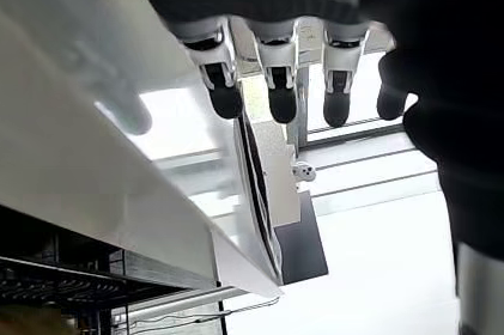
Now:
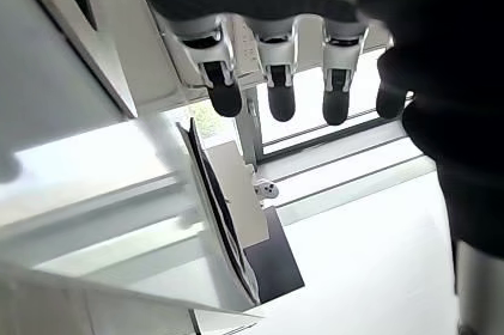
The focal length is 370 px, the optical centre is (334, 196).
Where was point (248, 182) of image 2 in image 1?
[287, 161]
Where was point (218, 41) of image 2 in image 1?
on the gripper
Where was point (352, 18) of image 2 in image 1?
on the gripper
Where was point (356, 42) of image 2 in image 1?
on the gripper
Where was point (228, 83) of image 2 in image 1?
on the gripper
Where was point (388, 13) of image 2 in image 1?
on the gripper
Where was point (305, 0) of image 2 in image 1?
on the gripper
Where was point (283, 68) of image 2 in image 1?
on the gripper
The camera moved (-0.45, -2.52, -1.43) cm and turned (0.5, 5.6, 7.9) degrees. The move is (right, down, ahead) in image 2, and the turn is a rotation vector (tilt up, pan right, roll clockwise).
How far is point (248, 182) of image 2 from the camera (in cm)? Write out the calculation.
Same point in image 1: (287, 161)
Lens distortion: small
Without the rotation = (287, 161) rotated by (-0.5, -5.6, -7.9) degrees = (246, 173)
Parallax in y = 173 - 182 = -9 px, too small to triangulate
Depth by eye: about 100.4 cm
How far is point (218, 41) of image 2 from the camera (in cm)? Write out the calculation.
Same point in image 1: it moves with the camera, so can't triangulate
Depth by eye: about 13.0 cm
